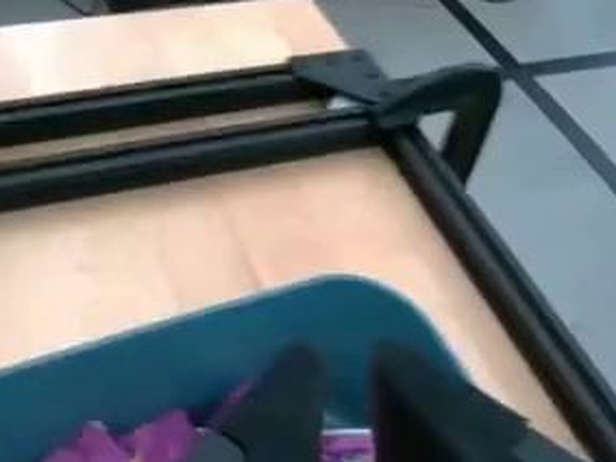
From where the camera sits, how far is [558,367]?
350 millimetres

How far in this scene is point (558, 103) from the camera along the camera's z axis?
2.072 meters

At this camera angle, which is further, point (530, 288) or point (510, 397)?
point (530, 288)

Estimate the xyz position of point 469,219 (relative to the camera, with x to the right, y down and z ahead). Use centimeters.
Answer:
(9.2, -0.7, 41.1)

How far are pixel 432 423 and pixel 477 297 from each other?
32.4 centimetres

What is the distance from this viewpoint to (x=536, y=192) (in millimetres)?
1776

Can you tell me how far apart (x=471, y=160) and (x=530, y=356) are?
0.602ft

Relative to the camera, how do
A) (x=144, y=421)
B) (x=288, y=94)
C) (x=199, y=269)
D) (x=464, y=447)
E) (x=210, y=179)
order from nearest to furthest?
(x=464, y=447)
(x=144, y=421)
(x=199, y=269)
(x=210, y=179)
(x=288, y=94)

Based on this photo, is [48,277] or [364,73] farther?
[364,73]

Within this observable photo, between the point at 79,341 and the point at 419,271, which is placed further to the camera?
the point at 419,271

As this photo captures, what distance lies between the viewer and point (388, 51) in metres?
2.175

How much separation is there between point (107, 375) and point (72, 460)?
4.1 cm

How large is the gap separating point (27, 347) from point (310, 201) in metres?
0.180

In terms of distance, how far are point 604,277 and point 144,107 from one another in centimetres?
140.0

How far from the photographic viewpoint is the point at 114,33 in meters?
0.523

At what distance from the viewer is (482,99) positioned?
479mm

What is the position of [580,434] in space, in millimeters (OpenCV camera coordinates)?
(129, 97, 338)

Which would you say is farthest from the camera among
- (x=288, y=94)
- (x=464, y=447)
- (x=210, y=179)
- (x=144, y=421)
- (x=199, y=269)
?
(x=288, y=94)

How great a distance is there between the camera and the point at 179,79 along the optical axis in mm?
459

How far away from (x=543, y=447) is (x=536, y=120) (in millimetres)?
2044

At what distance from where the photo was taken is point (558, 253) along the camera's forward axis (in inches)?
64.46

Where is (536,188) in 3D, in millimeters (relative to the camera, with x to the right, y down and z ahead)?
(568, -105, 1789)

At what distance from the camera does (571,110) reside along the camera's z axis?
2051 millimetres
